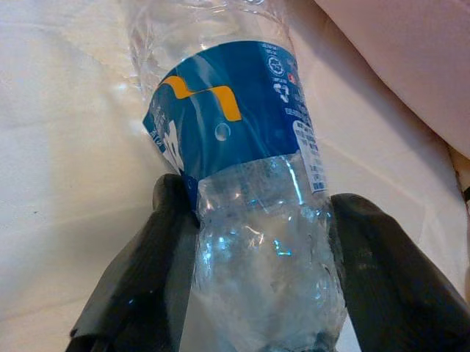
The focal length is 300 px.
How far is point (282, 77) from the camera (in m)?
0.091
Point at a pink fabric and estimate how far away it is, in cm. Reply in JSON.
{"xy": [413, 40], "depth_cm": 12.4}
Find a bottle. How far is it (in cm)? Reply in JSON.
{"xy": [228, 119], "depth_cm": 8.5}
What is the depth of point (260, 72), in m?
0.088
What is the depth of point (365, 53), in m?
0.147
